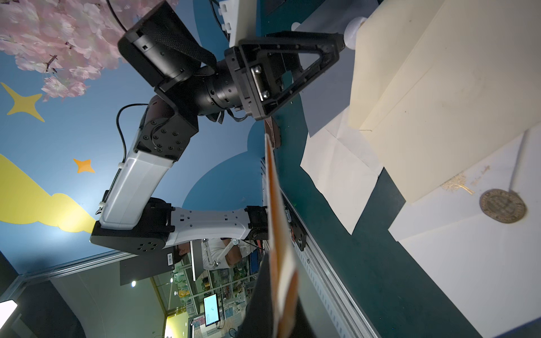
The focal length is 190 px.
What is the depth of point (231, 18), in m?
0.160
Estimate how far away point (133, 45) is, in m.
0.196
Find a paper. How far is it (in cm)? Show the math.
Position in the image: (341, 163)
Endpoints: (319, 130), (368, 199)
Apparent size = √((368 - 319)² + (199 - 130)²) = 85 px
Physical size ≈ 14.6 cm
Depth = focal length · physical size / apparent size = 190 · 14.6 / 85 = 32.6 cm
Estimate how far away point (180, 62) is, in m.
0.215
